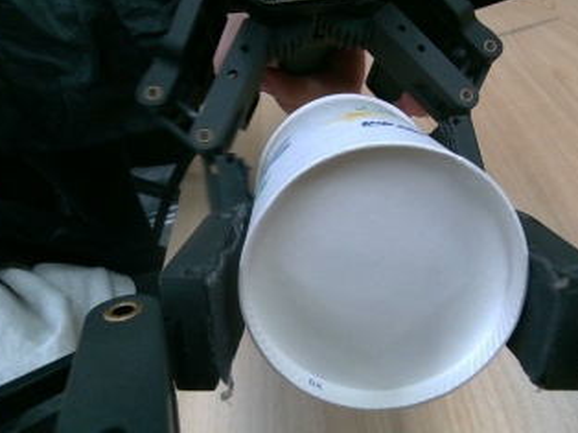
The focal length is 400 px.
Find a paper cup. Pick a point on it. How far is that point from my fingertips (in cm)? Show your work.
Where the fingertips would meet: at (364, 235), depth ≈ 11.2 cm
Paper cup: at (385, 253), depth ≈ 7.6 cm
Forward = object depth - fingertip depth = 7.6 - 11.2 = -3.6 cm
Right of the fingertips ≈ 0.1 cm
Down from the fingertips ≈ 0.1 cm
Distance = √(forward² + right² + down²) = √((-3.6)² + 0.1² + 0.1²) = 3.6 cm
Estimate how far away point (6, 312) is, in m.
0.256
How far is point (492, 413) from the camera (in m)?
0.183
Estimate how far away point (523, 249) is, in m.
0.076
